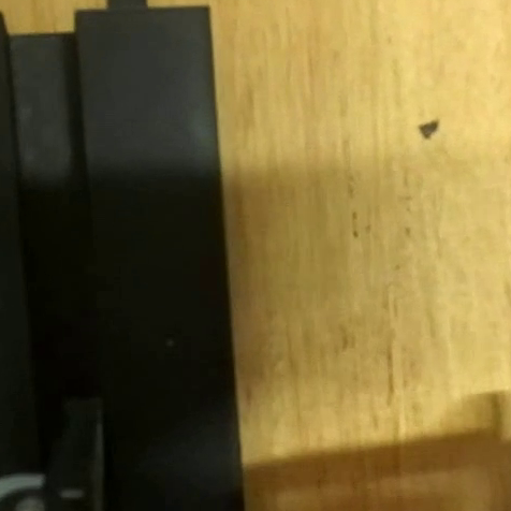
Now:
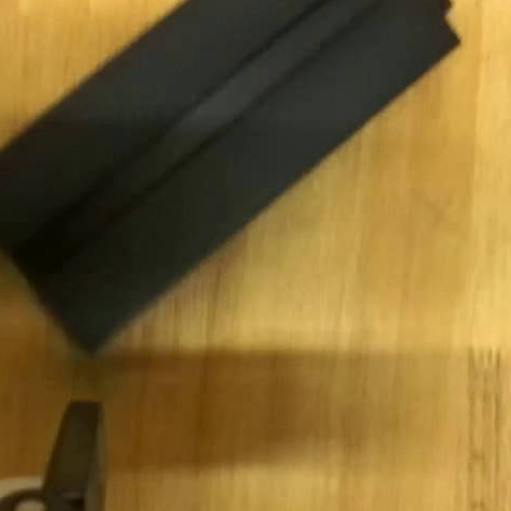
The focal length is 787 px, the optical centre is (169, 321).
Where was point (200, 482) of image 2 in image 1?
out of view
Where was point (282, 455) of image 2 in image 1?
out of view
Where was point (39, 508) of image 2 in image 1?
on the gripper
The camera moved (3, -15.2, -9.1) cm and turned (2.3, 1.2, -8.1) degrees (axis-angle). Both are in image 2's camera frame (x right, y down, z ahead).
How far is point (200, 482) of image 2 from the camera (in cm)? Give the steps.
Match in image 1: out of view, so can't triangulate
Depth by eye ≈ 25.7 cm
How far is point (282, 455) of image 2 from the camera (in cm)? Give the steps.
Match in image 1: out of view, so can't triangulate
Depth by eye ≈ 26.1 cm
